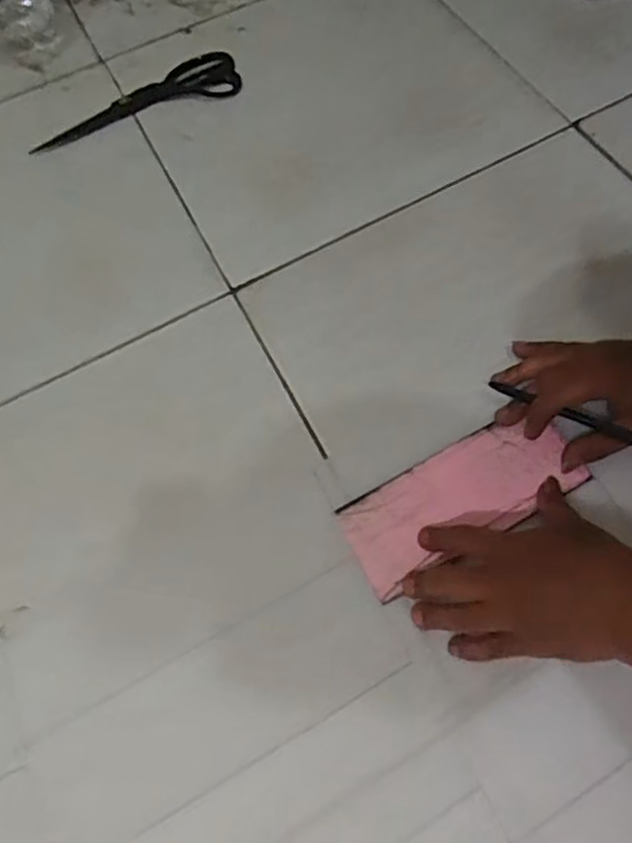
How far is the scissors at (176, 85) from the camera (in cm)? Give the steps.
Edge pixels: (32, 150), (242, 87)
Actual size across the line of sight ≈ 25.0 cm
Apparent size = √((242 - 32)² + (150 - 87)²) = 219 px
Focal length ≈ 680 px
Distance = focal length · actual size / apparent size = 680 · 25.0 / 219 = 77.6 cm
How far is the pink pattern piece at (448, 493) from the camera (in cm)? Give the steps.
Edge pixels: (358, 563), (563, 437)
Actual size across the line of sight ≈ 18.5 cm
Apparent size = √((563 - 358)² + (563 - 437)²) = 241 px
Distance = focal length · actual size / apparent size = 680 · 18.5 / 241 = 52.2 cm
